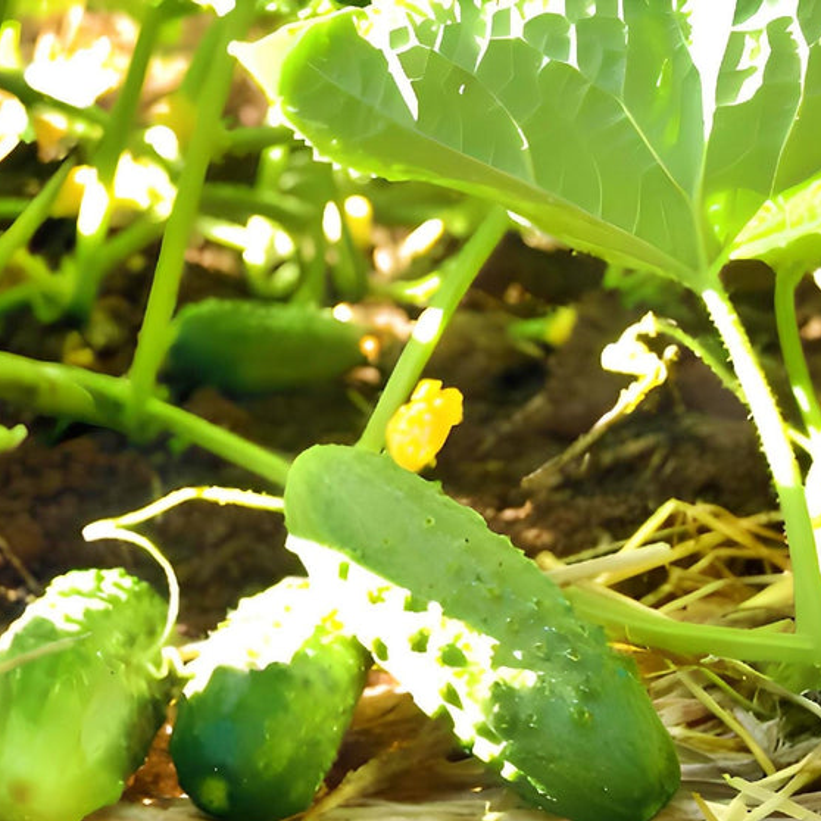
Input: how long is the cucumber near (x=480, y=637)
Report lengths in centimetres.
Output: 11.0 cm
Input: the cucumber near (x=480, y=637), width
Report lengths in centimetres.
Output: 3.9 cm
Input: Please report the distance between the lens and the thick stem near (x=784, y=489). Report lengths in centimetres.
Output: 35.0 cm
